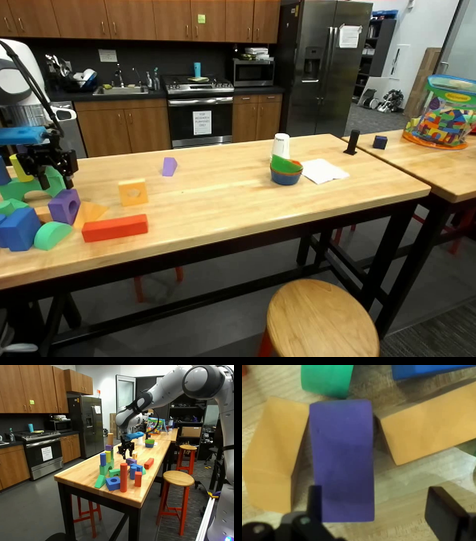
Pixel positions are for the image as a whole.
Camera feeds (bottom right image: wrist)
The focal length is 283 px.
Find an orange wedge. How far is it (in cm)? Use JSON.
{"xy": [275, 459], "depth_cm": 21.5}
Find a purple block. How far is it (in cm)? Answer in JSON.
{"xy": [344, 461], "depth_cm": 18.5}
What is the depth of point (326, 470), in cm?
18.7
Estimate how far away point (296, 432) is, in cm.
22.8
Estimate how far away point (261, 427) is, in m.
0.227
